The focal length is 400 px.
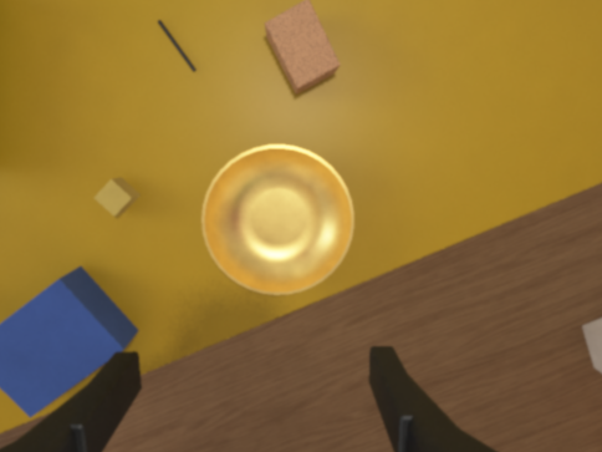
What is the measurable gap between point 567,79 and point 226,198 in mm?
384

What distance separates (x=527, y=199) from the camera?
457 mm

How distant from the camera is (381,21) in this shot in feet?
1.359

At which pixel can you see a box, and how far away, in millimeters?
(301, 46), 371 millimeters

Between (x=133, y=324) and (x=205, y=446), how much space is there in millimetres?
1123

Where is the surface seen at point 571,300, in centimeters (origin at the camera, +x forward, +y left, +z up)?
(133.0, -88.9, -24.6)

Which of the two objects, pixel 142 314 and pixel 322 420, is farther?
pixel 322 420

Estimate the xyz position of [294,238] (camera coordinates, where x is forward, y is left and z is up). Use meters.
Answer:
(0.449, 0.008, -0.014)

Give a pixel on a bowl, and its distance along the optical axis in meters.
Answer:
(277, 219), 0.444 meters

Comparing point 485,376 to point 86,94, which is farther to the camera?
point 485,376

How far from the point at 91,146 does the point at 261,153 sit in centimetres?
18.3

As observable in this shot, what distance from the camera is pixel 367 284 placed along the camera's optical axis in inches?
50.74

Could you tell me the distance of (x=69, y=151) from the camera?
1.394 feet

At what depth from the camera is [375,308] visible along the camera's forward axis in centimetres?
130.5

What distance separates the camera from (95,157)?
427 mm

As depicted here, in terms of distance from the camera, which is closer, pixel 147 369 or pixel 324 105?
pixel 324 105

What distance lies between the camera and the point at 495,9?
1.367 feet

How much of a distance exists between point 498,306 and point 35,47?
1.367 metres

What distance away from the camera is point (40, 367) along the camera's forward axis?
421mm

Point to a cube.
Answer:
[117, 196]
